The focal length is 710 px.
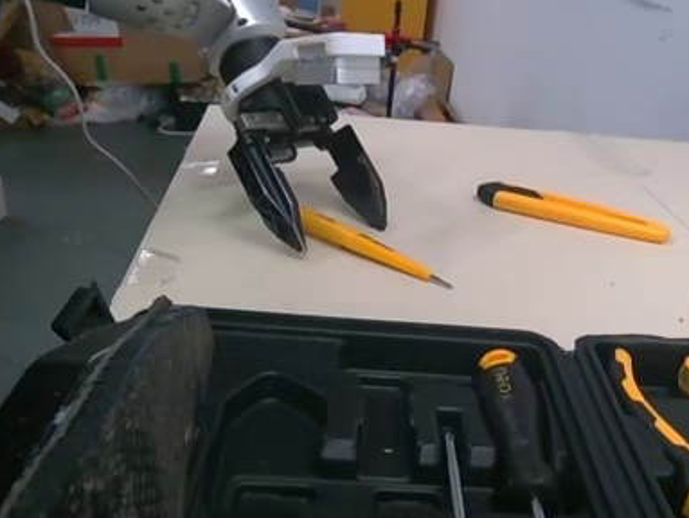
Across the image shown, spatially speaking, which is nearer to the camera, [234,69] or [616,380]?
[616,380]

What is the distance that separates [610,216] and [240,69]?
29.2 centimetres

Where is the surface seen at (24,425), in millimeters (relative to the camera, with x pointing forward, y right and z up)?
(65, -28, -15)

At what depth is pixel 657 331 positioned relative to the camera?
39.5cm

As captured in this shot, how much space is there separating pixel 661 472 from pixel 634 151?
0.539 m

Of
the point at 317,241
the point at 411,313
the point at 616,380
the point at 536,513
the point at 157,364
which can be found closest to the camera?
the point at 157,364

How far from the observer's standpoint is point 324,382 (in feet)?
0.976

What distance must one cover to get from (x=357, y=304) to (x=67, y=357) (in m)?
0.325

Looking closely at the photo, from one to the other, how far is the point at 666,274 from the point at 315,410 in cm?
29.2

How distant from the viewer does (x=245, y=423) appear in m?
0.286

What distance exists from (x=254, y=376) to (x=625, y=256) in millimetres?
304

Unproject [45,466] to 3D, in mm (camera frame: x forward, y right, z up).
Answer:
(60, -24, -17)

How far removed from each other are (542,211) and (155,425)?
48.7 cm

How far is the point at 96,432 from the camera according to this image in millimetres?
65

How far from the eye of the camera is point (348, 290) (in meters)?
0.411

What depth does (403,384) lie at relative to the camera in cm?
31.4

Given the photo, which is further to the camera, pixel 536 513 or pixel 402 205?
pixel 402 205

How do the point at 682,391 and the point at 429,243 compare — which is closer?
the point at 682,391

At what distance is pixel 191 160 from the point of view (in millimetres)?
571

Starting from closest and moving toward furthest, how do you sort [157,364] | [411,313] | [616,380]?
[157,364] < [616,380] < [411,313]

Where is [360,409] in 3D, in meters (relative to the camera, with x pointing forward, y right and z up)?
(0.285, 0.007, -0.059)

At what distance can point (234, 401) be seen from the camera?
0.940 ft

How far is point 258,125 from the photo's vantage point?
0.452 meters
